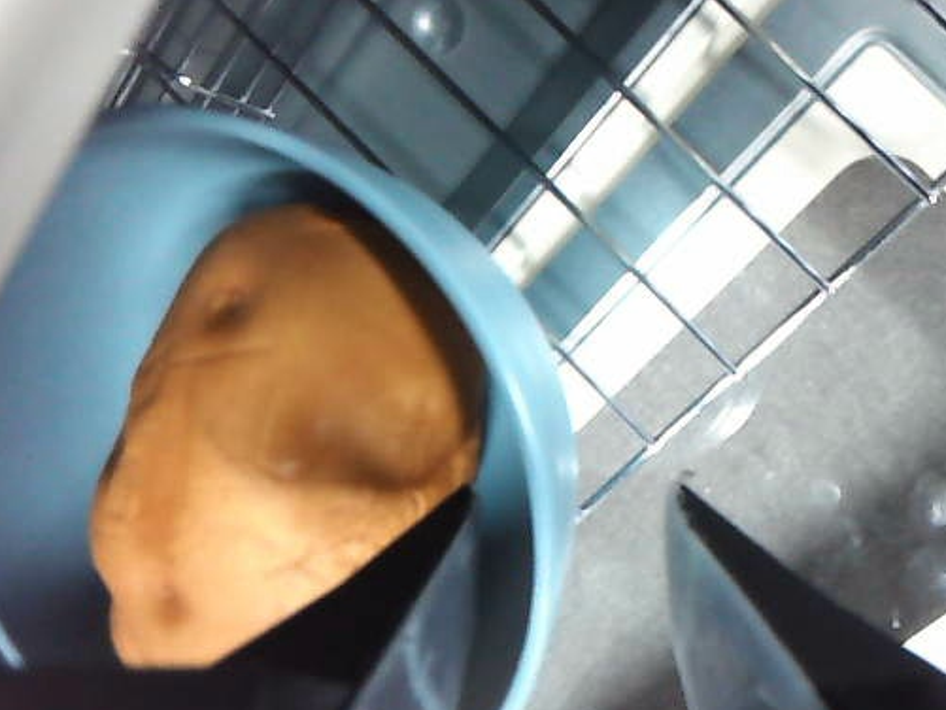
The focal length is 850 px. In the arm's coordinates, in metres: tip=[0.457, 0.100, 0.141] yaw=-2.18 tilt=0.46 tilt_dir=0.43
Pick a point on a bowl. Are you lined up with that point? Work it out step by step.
Bowl: pixel (531, 403)
Going straight down, the gripper lands at: (580, 505)
Offset right in the picture ≈ -0.004 m
Offset up in the picture ≈ 0.018 m
Picture right, in the arm's axes = (cos(yaw), sin(yaw)) = (cos(-2.18), sin(-2.18)) = (-0.572, -0.820)
Picture up, in the arm's axes = (-sin(yaw), cos(yaw)) = (0.820, -0.572)
Move = offset right * picture right + offset up * picture up = -0.004 * (-0.572, -0.820) + 0.018 * (0.820, -0.572) = (0.017, -0.007) m
Goal = tip + move = (0.457, 0.100) + (0.017, -0.007) = (0.474, 0.093) m
Distance to move = sqrt(0.017^2 + (-0.007)^2) = 0.018 m
Lined up (within 0.02 m)? 0.018 < 0.02, so yes
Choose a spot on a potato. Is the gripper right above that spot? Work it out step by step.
Potato: pixel (286, 439)
Going straight down, the gripper lands at: (580, 505)
Offset right in the picture ≈ -0.040 m
Offset up in the picture ≈ 0.011 m
Picture right, in the arm's axes = (cos(yaw), sin(yaw)) = (cos(-2.18), sin(-2.18)) = (-0.572, -0.820)
Picture up, in the arm's axes = (-sin(yaw), cos(yaw)) = (0.820, -0.572)
Move = offset right * picture right + offset up * picture up = -0.040 * (-0.572, -0.820) + 0.011 * (0.820, -0.572) = (0.032, 0.027) m
Goal = tip + move = (0.457, 0.100) + (0.032, 0.027) = (0.489, 0.127) m
Distance to move = sqrt(0.032^2 + 0.027^2) = 0.042 m
Lined up (within 0.02 m)? 0.042 >= 0.02, so no
